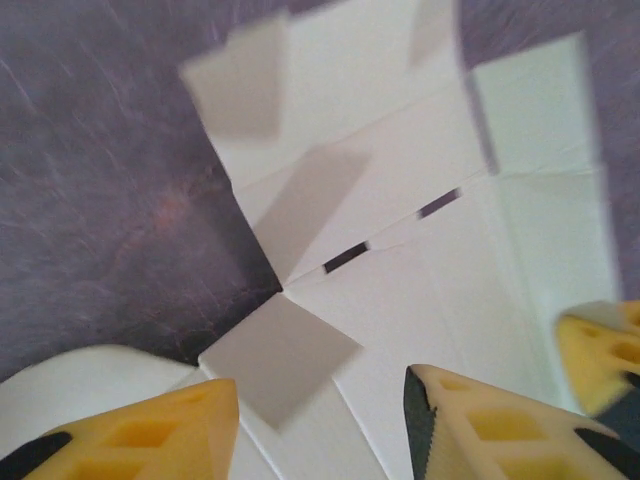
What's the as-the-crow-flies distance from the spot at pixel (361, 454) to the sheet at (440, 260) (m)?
0.092 m
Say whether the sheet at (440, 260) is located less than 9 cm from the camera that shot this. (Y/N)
N
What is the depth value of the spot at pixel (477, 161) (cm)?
16.6 cm
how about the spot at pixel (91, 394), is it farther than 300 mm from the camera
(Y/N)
N
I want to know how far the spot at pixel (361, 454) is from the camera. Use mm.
173 mm
